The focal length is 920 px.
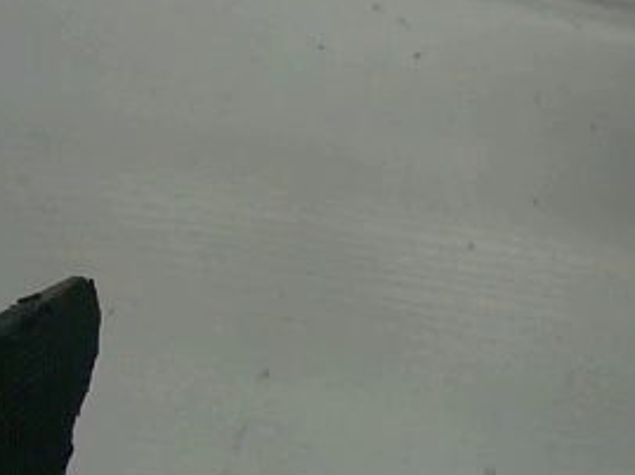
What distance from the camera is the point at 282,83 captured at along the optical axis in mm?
367

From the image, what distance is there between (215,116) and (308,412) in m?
0.119

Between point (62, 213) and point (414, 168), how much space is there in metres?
0.135

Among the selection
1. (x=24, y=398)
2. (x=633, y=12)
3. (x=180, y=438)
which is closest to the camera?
(x=24, y=398)

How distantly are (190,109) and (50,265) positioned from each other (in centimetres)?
7.8

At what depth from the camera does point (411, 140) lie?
36.4cm

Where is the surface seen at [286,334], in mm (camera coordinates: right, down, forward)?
(-11, 36, 352)

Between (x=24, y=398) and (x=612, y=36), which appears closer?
(x=24, y=398)

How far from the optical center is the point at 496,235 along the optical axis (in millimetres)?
359

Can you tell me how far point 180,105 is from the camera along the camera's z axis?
0.366 meters

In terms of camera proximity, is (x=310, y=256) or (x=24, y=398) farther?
(x=310, y=256)

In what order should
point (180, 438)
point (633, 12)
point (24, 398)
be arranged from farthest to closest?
point (633, 12), point (180, 438), point (24, 398)

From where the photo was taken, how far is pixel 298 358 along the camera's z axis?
0.351m

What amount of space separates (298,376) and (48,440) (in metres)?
0.215

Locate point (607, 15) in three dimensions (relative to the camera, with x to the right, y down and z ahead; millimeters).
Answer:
(122, -94, 374)

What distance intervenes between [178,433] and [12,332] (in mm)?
225

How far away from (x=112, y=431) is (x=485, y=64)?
0.201 meters

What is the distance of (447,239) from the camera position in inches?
14.10

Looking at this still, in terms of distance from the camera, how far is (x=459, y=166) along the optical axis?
1.191ft

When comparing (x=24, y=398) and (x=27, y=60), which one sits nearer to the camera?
(x=24, y=398)

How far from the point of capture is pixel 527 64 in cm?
37.0

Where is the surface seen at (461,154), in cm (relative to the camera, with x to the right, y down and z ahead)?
(5.8, -3.3, 36.4)

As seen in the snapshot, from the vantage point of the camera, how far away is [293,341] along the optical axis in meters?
0.352
